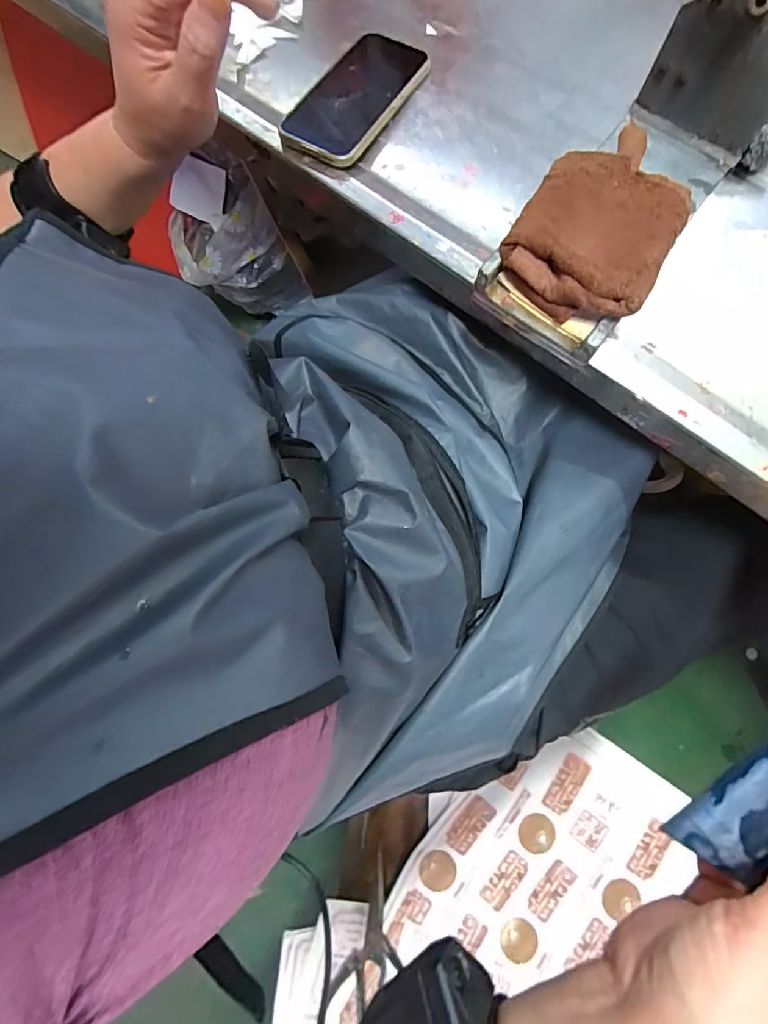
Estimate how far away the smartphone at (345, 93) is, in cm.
42.9
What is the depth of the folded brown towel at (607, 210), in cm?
35.0
